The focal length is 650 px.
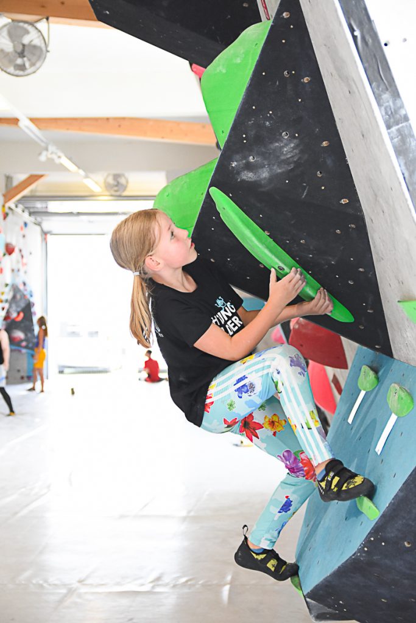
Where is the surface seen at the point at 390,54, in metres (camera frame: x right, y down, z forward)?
(0.28, -0.39, 1.00)

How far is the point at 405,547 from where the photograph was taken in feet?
4.06

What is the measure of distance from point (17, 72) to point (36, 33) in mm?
317

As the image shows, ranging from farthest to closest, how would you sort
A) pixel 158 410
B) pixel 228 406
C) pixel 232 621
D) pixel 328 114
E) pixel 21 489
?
pixel 158 410 → pixel 21 489 → pixel 232 621 → pixel 228 406 → pixel 328 114

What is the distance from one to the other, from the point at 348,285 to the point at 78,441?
454 centimetres

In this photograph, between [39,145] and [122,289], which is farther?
[122,289]

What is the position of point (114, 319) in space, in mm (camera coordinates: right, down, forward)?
(-2057, 167, 14305)

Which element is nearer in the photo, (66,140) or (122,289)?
(66,140)

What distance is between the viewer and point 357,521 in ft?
4.58

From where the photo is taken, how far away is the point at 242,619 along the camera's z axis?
2312 millimetres

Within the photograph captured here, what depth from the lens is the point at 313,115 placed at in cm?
118

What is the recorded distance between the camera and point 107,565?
286 centimetres

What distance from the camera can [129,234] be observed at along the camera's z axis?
6.03 ft

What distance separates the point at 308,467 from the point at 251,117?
99 cm

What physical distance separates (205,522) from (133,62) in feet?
15.7

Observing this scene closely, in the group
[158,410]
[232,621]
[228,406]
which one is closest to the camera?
[228,406]

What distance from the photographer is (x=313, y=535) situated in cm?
178

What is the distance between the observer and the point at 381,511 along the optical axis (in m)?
1.25

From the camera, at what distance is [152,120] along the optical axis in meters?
8.02

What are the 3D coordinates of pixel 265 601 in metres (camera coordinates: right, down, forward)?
(0.22, 1.10, 2.47)

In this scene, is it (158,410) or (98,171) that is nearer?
(158,410)

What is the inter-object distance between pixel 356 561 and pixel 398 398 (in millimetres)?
344

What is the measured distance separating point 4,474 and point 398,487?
3.80 metres
